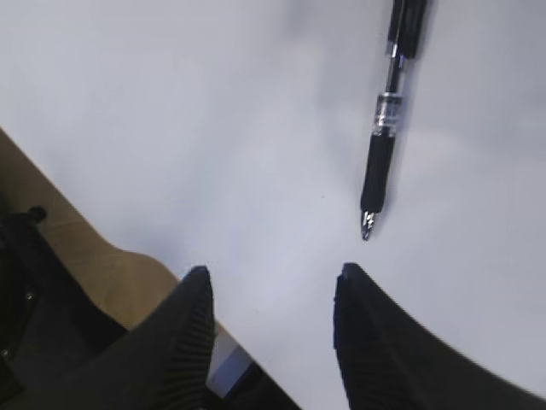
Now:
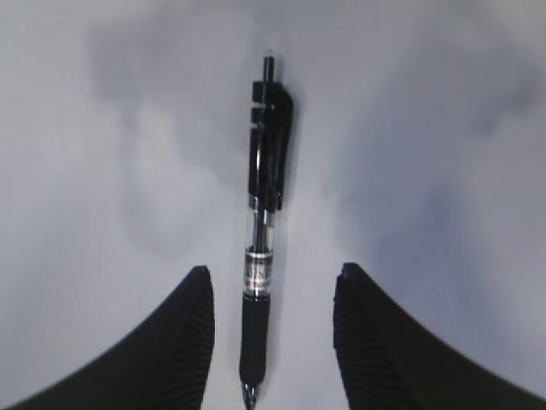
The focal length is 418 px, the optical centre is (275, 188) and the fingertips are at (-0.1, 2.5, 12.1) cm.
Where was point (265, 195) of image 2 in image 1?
[403, 41]
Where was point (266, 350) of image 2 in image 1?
[386, 187]
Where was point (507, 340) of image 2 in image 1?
out of view
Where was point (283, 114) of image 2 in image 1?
out of view
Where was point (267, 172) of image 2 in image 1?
[406, 22]
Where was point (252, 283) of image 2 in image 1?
[380, 119]
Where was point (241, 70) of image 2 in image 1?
out of view
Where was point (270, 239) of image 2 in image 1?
[402, 82]
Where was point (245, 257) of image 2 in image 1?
[378, 98]
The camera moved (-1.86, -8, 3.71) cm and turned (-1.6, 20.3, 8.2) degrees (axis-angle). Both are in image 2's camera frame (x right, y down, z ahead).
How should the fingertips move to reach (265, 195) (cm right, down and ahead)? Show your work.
Match in image 1: (403, 41)
Lens distortion: small
Corrected for the turn = (403, 41) rotated by (1.6, -20.3, -8.2) degrees = (230, 27)
Shift in y = 27 − 195 = -168 px
Pixels from centre = 27 − 188 = -161 px
Depth = (focal length × move down − pixels from centre × move ahead) ÷ shift = (418 × (-8) − (-161) × 3.71) ÷ (-168) = (-3344 − (-597.31)) ÷ (-168) = -2746.69 ÷ (-168) = 16.3 cm
Right of the camera = (x − centre x) × depth ÷ focal length = (265 − 275) × 16.3 ÷ 418 = -0.4 cm
Down from the camera = (y − centre y) × depth ÷ focal length = (195 − 188) × 16.3 ÷ 418 = 0.3 cm
From the fingertips = (right, down, depth) − fingertips = (-0.4, 0.3, 16.3) − (-0.1, 2.5, 12.1) = (-0.3, -2.2, 4.2) cm
Between the fingers? no
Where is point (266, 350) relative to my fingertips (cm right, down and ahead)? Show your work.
Match in image 1: (386, 187)
Lens distortion: small
Corrected for the turn = (386, 187) rotated by (1.6, -20.3, -8.2) degrees = (234, 171)
Shift in y = 171 − 350 = -179 px
Pixels from centre = 171 − 188 = -17 px
Depth = (focal length × move down − pixels from centre × move ahead) ÷ shift = (418 × (-8) − (-17) × 3.71) ÷ (-179) = (-3344 − (-63.07)) ÷ (-179) = -3280.93 ÷ (-179) = 18.3 cm
Right of the camera = (x − centre x) × depth ÷ focal length = (266 − 275) × 18.3 ÷ 418 = -0.4 cm
Down from the camera = (y − centre y) × depth ÷ focal length = (350 − 188) × 18.3 ÷ 418 = 7.1 cm
From the fingertips = (right, down, depth) − fingertips = (-0.4, 7.1, 18.3) − (-0.1, 2.5, 12.1) = (-0.3, 4.6, 6.2) cm
Between the fingers? no
